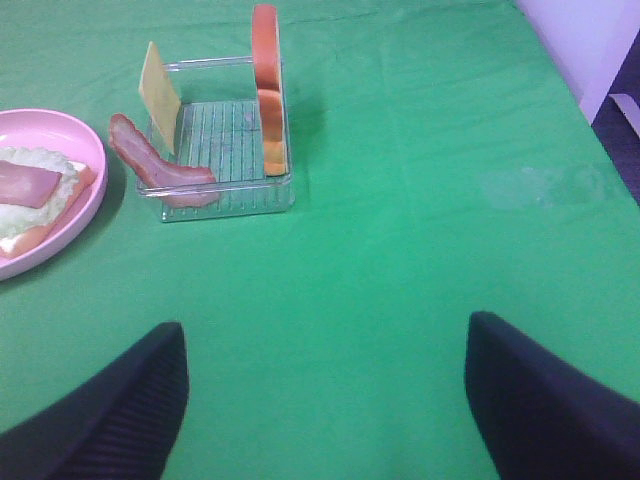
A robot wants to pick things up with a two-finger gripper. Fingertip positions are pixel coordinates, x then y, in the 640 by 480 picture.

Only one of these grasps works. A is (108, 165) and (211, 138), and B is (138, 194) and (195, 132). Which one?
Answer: A

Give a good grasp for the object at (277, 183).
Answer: [[125, 179], [222, 175]]

